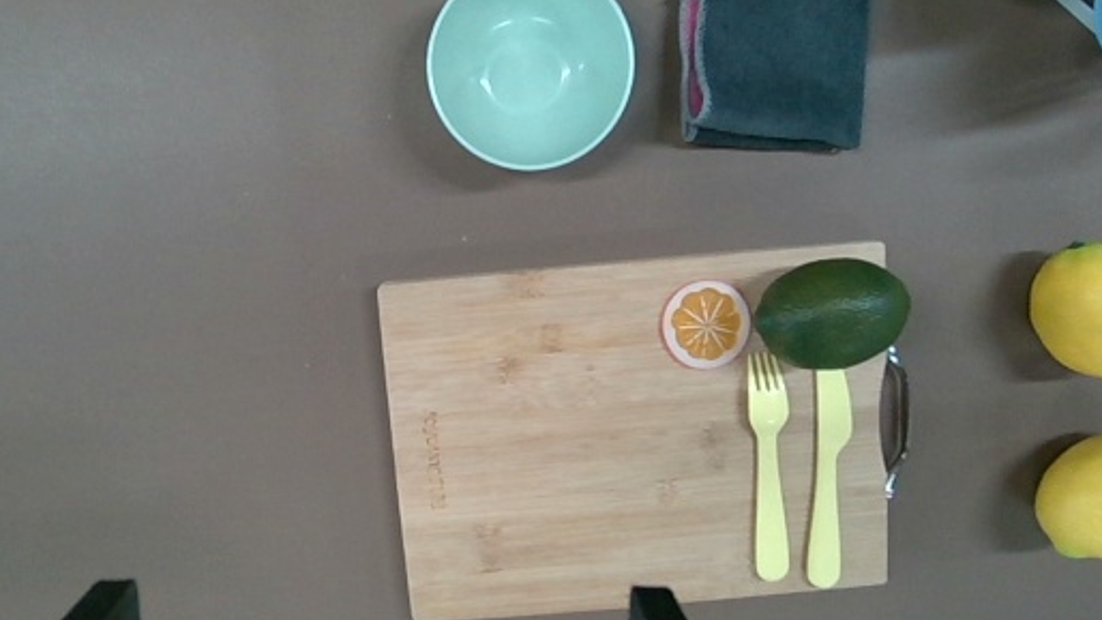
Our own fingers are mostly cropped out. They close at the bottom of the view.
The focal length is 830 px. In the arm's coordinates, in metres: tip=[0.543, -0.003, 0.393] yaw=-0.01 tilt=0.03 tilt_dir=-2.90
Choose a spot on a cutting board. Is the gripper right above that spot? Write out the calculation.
Cutting board: at (573, 466)
Where the gripper would land: (441, 322)
Offset right in the picture ≈ 0.087 m
Offset up in the picture ≈ -0.099 m
Picture right, in the arm's axes = (cos(yaw), sin(yaw)) = (cos(-0.01), sin(-0.01)) = (1.000, -0.010)
Picture up, in the arm's axes = (-sin(yaw), cos(yaw)) = (0.010, 1.000)
Move = offset right * picture right + offset up * picture up = 0.087 * (1.000, -0.010) + (-0.099) * (0.010, 1.000) = (0.086, -0.100) m
Goal = tip + move = (0.543, -0.003) + (0.086, -0.100) = (0.629, -0.103) m
Length of the move = sqrt(0.086^2 + (-0.100)^2) = 0.132 m
Lined up (within 0.02 m)? 0.132 >= 0.02, so no
